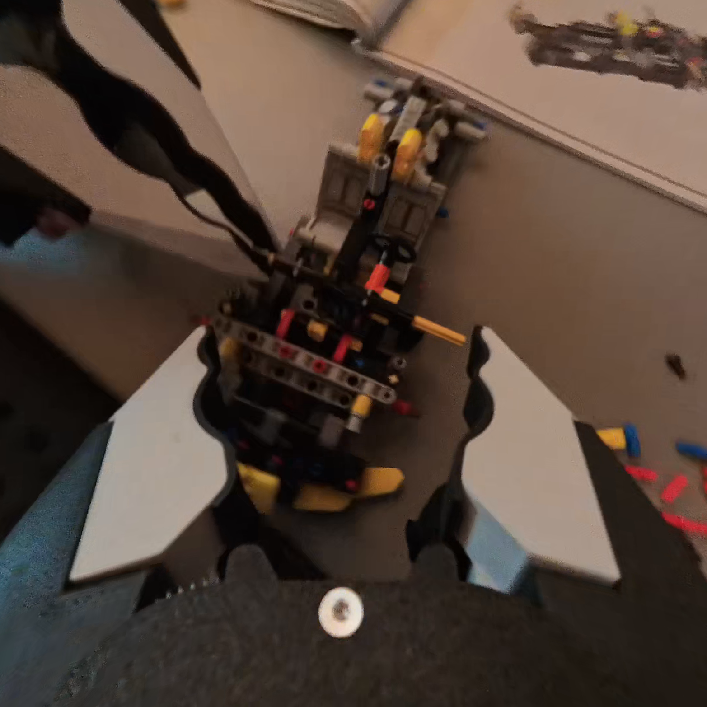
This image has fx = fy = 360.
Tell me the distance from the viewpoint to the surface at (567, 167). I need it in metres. Close to 0.224 m.
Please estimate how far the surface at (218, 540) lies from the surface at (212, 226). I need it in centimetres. Around 10.9 cm, point to point.
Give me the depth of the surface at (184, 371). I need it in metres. The camera is 0.103 m from the surface at (184, 371).
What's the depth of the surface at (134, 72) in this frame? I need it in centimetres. It's about 12.3 cm away.
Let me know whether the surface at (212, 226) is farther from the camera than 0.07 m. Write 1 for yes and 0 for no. 1
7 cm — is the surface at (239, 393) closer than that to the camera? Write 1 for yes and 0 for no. 0
